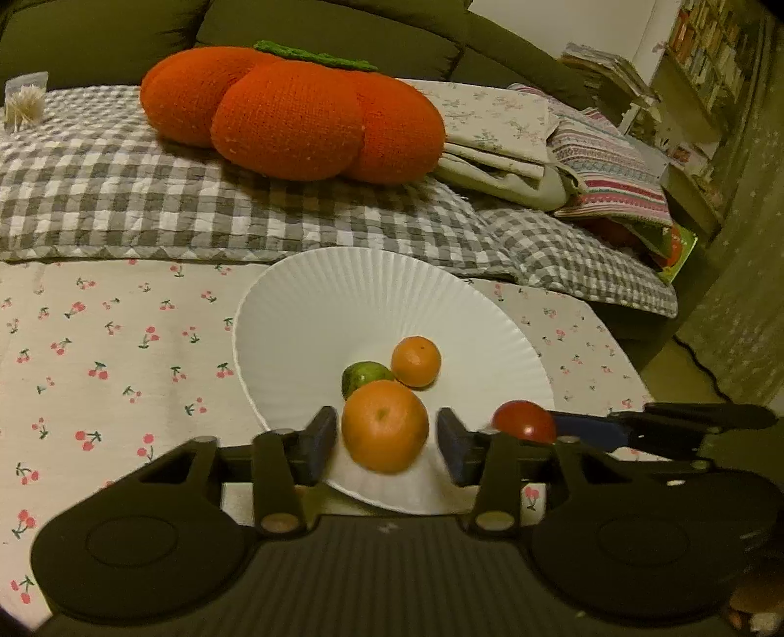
From the camera, how far is the white plate? Roughly is fine. Reply in plain English. The camera sees the white plate at a depth of 25 centimeters.
From the camera, how far is the grey checked blanket at x=91, y=184? Roughly is fine. Reply in plain English. The camera sees the grey checked blanket at x=91, y=184 at a depth of 21 centimeters.
From the camera, how far is the orange at x=385, y=421? Roughly is fine. Reply in plain English. The camera sees the orange at x=385, y=421 at a depth of 14 centimeters.
open gripper how much for the orange at x=385, y=421? Roughly is fine. Reply in plain English. The width of the orange at x=385, y=421 is 4 centimeters.
